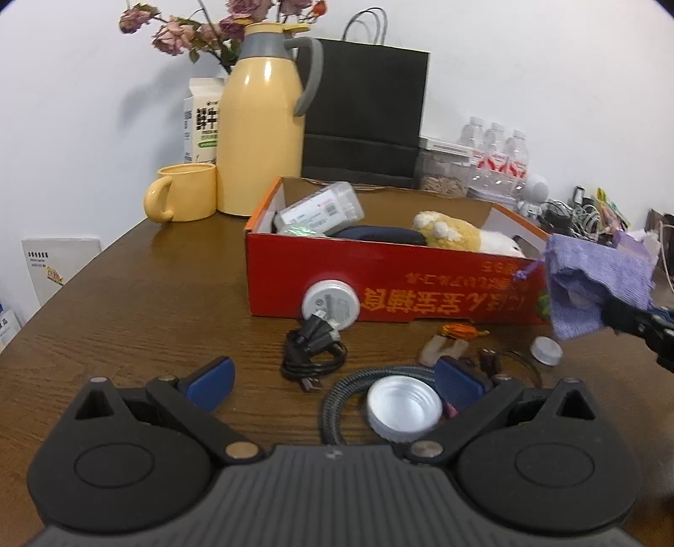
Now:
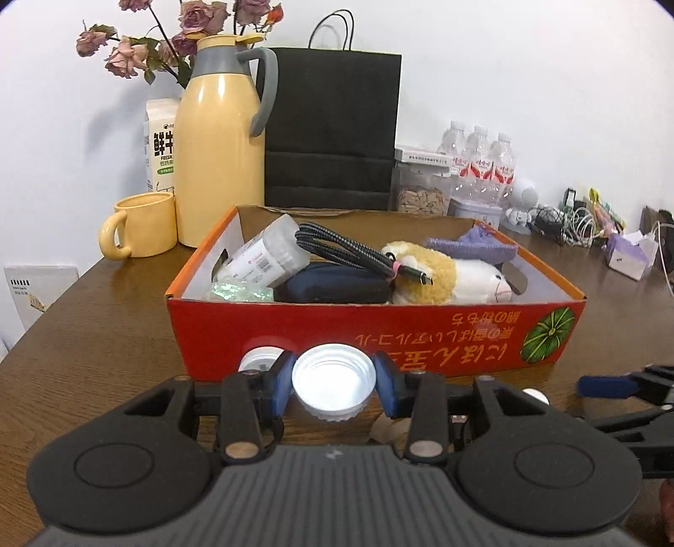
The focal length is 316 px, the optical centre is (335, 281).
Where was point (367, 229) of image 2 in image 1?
[397, 205]
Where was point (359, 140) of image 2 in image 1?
[388, 128]
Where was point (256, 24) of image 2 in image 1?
[298, 15]
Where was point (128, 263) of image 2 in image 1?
[168, 226]
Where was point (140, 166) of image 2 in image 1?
[175, 141]
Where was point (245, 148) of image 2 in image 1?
[288, 126]
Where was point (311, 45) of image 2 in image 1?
[345, 38]
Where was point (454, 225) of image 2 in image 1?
[475, 205]
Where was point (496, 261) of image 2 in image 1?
[513, 234]
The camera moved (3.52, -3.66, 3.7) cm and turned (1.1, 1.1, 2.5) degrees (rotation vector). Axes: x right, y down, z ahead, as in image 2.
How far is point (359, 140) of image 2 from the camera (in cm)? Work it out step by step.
In image 1: (388, 128)
Lens distortion: too large to triangulate
Depth ≈ 50.9 cm
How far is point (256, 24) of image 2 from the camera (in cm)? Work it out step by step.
In image 1: (298, 15)
Lens distortion: too large to triangulate
Depth ≈ 36.3 cm
